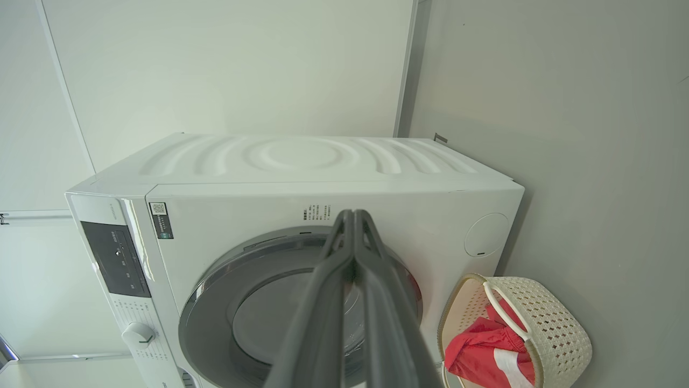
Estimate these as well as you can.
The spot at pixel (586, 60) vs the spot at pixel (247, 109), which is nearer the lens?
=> spot at pixel (586, 60)
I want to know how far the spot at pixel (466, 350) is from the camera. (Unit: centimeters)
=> 43.3
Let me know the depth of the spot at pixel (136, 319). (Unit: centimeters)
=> 36.0
